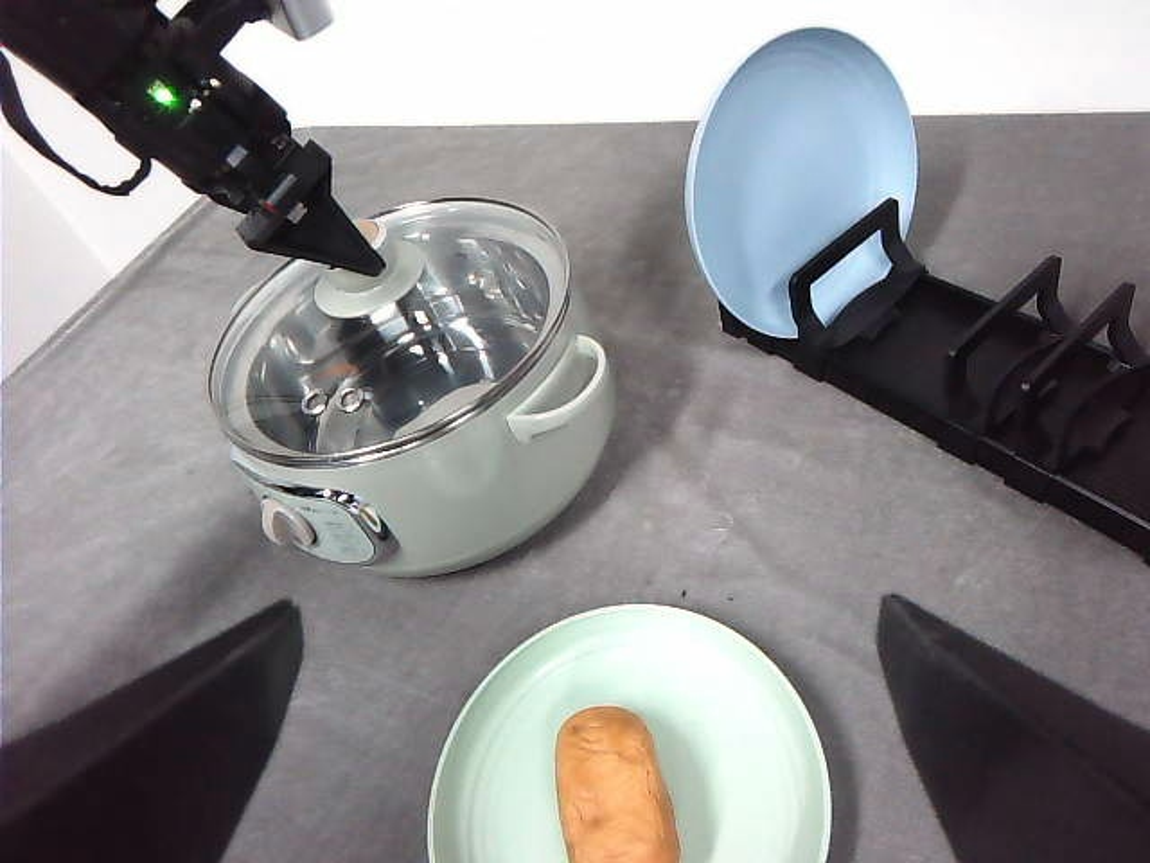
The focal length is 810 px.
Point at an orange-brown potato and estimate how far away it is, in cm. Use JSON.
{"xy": [617, 817], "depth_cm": 36.6}
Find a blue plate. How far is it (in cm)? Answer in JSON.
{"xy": [804, 139], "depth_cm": 55.9}
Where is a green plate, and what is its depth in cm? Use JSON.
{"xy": [737, 738], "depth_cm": 42.2}
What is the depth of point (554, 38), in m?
0.848
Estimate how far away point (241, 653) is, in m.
0.103
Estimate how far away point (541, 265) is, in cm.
53.2
